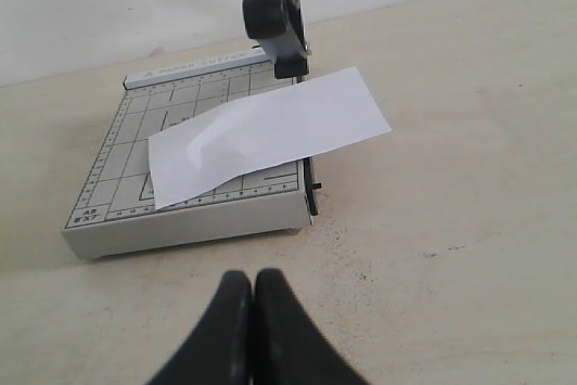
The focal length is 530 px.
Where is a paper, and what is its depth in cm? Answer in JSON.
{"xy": [323, 114], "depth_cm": 39.4}
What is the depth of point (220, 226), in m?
0.376
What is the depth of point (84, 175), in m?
0.512
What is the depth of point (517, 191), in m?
0.358
